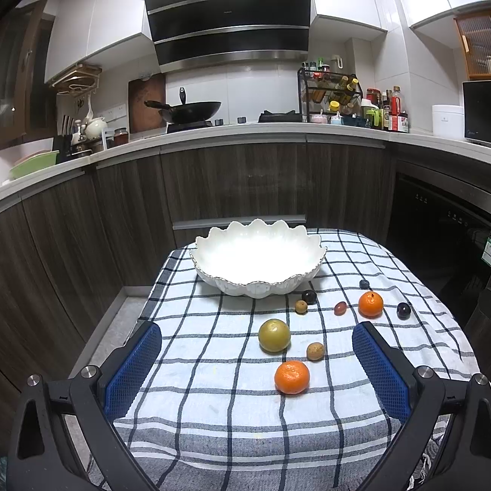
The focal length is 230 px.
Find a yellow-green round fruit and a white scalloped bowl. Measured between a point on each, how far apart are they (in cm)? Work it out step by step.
Yellow-green round fruit: pixel (274, 335), depth ≈ 30.8 cm
White scalloped bowl: pixel (260, 281), depth ≈ 36.4 cm
Difference across the image ≈ 7.2 cm
Depth difference = 36.4 - 30.8 = 5.6 cm
Distance = sqrt(difference across the image^2 + depth difference^2) = sqrt(7.2^2 + 5.6^2) = 9.1 cm
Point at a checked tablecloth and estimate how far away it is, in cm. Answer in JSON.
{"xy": [222, 400], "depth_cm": 25.1}
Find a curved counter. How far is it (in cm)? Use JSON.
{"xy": [244, 132], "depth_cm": 78.1}
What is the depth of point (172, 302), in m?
0.429
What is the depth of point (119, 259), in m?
1.068
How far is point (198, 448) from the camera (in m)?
0.191
